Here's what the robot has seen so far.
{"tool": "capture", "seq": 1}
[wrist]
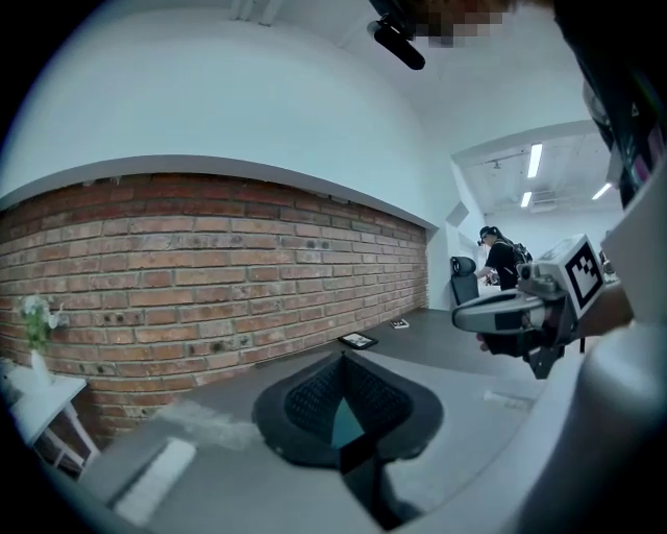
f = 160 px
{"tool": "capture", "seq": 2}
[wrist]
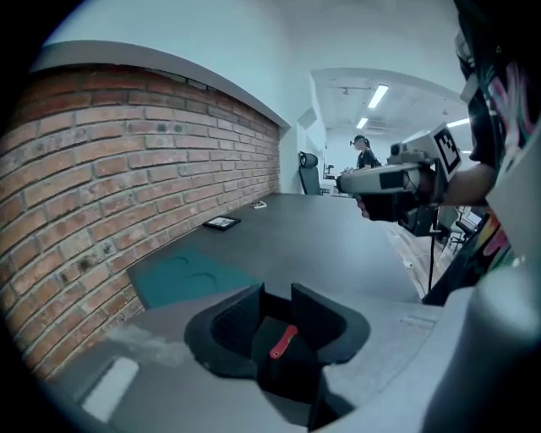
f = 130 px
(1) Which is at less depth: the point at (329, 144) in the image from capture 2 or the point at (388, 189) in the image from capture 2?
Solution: point at (388, 189) in the image from capture 2
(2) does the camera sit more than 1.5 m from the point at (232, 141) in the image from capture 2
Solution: no
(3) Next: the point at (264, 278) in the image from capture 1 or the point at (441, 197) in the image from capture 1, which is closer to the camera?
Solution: point at (264, 278) in the image from capture 1
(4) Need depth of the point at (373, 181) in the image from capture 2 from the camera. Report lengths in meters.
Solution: 0.121
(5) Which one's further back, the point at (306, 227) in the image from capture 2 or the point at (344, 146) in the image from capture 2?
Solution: point at (344, 146) in the image from capture 2
